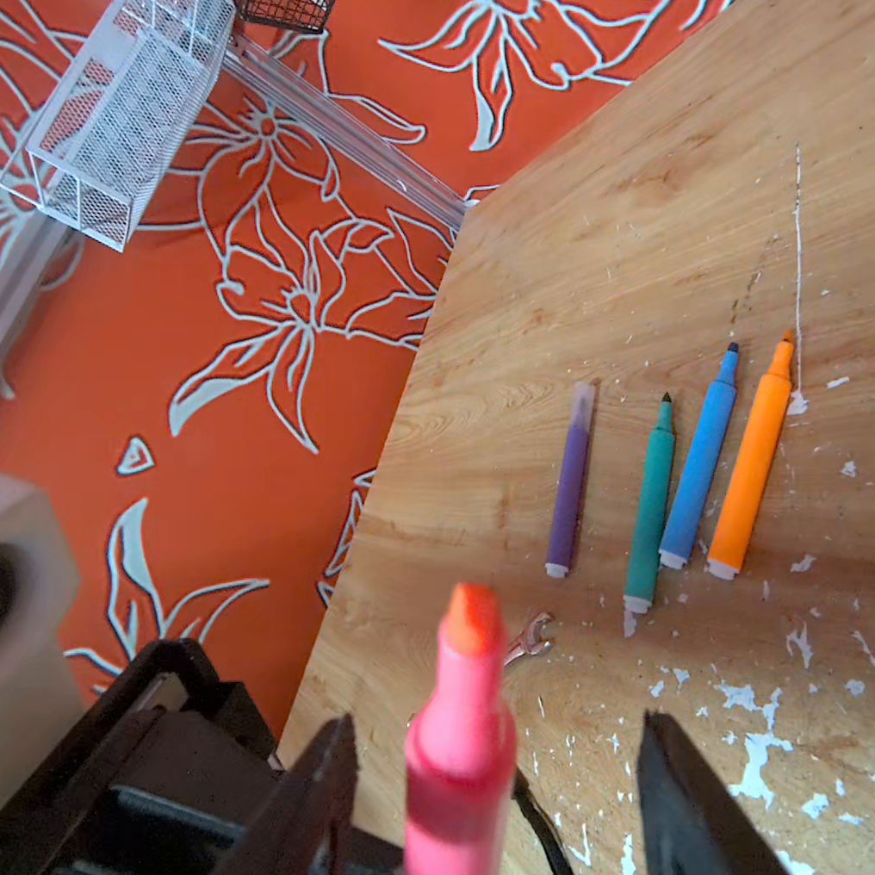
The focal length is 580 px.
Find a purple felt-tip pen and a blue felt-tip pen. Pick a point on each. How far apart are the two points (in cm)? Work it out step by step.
Purple felt-tip pen: at (572, 479), depth ~ 40.0 cm
Blue felt-tip pen: at (721, 393), depth ~ 32.1 cm
Difference across the image ~ 9.0 cm
Depth difference = 40.0 - 32.1 = 7.9 cm
Total distance = sqrt(difference across the image**2 + depth difference**2) = sqrt(9.0**2 + 7.9**2) = 12.0 cm
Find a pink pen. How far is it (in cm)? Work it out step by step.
Location: (462, 734)
Edges: (406, 765), (515, 767)
Apparent span = sqrt((515 - 406)**2 + (767 - 765)**2) = 109 px
Actual span ~ 1.4 cm
Depth = focal length * actual span / apparent span = 580 * 1.4 / 109 = 7.4 cm
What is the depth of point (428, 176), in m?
0.86
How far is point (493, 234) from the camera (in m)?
0.74
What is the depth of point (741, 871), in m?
0.06
